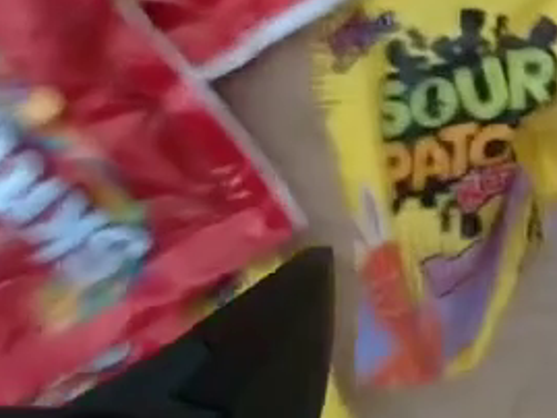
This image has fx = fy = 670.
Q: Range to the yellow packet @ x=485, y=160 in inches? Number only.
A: 4.5
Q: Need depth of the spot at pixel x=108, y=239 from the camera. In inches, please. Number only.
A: 5.0
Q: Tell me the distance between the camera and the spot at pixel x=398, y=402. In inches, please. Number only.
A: 5.8
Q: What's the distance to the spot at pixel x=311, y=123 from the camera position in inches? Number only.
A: 5.3
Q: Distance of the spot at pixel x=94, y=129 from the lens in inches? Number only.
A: 4.9
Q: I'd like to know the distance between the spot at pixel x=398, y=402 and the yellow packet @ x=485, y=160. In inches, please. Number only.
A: 2.4
